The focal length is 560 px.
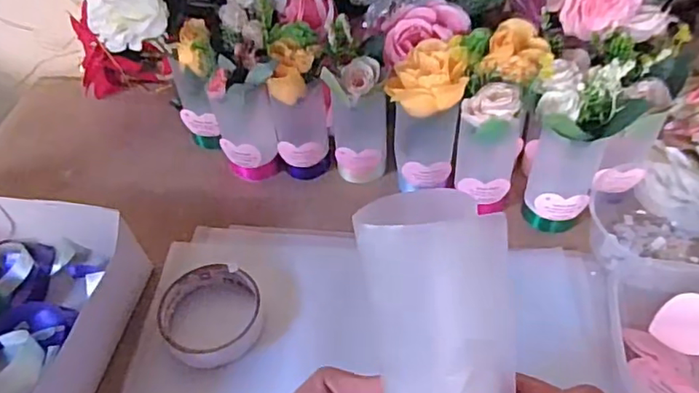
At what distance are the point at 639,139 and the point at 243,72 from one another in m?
0.348

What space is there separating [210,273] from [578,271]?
31.6cm

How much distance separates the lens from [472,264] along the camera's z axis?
0.223 meters

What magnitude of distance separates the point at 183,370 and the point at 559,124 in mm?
347

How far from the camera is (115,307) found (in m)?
0.432

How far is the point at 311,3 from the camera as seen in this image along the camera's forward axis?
1.704 feet

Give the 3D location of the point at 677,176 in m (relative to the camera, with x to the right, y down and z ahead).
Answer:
(0.293, -0.018, 0.498)

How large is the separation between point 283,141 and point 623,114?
0.986ft

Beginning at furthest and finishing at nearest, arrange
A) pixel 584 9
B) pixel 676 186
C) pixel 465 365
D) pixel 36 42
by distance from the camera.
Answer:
1. pixel 36 42
2. pixel 676 186
3. pixel 584 9
4. pixel 465 365

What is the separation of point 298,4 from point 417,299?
0.382 m

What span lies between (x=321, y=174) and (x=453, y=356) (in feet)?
1.204

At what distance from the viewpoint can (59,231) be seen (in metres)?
0.497

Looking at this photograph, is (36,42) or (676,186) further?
(36,42)

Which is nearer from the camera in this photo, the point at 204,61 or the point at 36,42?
the point at 204,61

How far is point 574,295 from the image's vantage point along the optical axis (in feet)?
1.493

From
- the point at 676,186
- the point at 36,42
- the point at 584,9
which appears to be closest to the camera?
the point at 584,9

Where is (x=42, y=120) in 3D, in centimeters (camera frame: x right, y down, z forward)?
(-36.6, -9.1, 66.3)

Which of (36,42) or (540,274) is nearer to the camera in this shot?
(540,274)

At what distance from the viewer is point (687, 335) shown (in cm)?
41.4

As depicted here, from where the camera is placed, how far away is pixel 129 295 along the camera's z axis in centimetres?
45.1

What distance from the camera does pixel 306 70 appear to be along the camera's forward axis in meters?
0.492

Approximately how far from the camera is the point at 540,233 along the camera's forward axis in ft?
1.746

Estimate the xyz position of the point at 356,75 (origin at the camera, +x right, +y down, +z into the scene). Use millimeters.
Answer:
(6, -105, 482)
